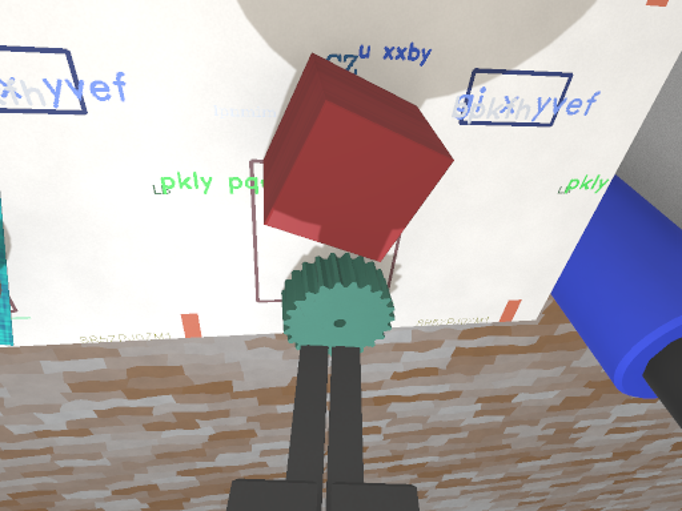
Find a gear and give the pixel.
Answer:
[337, 304]

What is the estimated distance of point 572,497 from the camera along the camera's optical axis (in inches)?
90.95

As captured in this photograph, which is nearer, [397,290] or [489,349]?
[397,290]

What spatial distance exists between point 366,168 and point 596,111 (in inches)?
4.08

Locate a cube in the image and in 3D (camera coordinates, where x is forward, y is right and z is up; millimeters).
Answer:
(349,163), at (121, 2, 25)

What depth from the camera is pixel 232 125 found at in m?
0.151

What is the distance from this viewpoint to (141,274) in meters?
0.187

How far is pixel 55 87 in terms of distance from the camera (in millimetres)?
136

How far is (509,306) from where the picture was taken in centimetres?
23.5

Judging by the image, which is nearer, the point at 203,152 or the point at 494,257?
the point at 203,152

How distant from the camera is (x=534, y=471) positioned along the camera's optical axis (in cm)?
202.0

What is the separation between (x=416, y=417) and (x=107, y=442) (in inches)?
39.50

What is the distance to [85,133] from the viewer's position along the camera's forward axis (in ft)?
0.479

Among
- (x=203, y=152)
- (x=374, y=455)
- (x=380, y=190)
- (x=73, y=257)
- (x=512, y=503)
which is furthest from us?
(x=512, y=503)

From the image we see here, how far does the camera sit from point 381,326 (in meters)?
0.201

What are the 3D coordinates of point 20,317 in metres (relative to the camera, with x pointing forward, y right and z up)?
(0.193, -0.139, -0.027)

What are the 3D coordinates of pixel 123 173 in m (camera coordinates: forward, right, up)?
(0.157, -0.077, 0.029)

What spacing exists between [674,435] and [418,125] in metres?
2.495

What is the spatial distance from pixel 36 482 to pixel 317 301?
1795 millimetres
